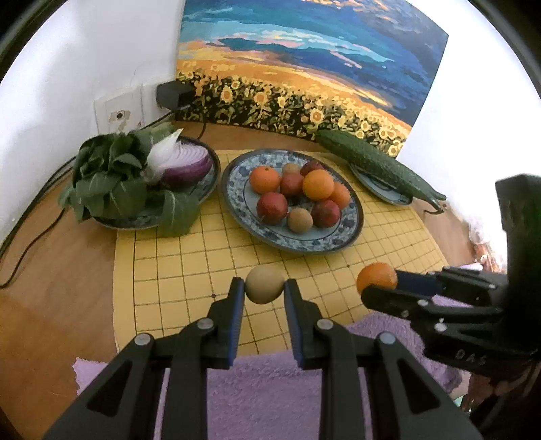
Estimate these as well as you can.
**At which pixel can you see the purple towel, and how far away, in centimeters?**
x=264, y=389, 12 cm

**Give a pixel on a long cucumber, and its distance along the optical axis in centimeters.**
x=375, y=162, 29 cm

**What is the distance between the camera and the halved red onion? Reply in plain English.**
The halved red onion appears at a camera distance of 18 cm.

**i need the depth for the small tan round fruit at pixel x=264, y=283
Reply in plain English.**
In camera coordinates, the small tan round fruit at pixel x=264, y=283 has a depth of 12 cm.

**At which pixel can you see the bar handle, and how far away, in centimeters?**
I can't answer that: there isn't a bar handle in the photo.

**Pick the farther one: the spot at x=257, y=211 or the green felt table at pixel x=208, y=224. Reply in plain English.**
I can't tell, because I don't see any green felt table.

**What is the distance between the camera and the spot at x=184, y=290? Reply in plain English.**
The distance between the lens and the spot at x=184, y=290 is 16 cm.

